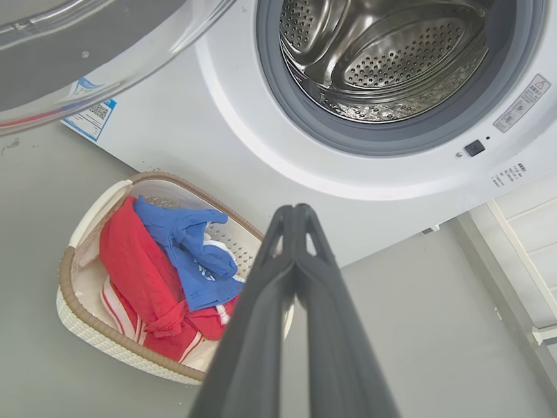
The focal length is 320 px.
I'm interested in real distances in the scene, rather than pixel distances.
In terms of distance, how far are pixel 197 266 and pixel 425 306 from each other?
0.931 meters

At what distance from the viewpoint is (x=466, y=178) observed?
475mm

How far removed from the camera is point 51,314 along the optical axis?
1.498 feet

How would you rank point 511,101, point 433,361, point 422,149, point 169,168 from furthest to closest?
1. point 433,361
2. point 169,168
3. point 422,149
4. point 511,101

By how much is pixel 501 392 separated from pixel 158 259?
4.648 feet

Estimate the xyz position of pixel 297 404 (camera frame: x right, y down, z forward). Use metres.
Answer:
(0.036, 0.368, 0.608)

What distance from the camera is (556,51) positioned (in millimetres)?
333

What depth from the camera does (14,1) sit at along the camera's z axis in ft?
0.681

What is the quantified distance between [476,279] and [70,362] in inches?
67.31

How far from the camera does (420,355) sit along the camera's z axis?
0.955 meters

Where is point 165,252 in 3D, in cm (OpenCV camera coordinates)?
(-15.3, 5.8, 44.7)

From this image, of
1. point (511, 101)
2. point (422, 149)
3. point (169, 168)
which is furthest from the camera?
point (169, 168)

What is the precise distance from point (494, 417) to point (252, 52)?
1390mm

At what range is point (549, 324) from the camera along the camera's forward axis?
1.539 metres

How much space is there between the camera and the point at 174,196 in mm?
510

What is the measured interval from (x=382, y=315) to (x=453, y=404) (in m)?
0.376

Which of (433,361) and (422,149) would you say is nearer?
(422,149)

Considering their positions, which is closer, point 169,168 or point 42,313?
point 42,313

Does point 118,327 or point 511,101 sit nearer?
point 511,101

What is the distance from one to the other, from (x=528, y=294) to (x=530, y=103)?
1733mm

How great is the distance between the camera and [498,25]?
1.137ft

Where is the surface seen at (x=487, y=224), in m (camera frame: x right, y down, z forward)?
(1.270, 0.098, 1.821)

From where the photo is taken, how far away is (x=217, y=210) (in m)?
0.533
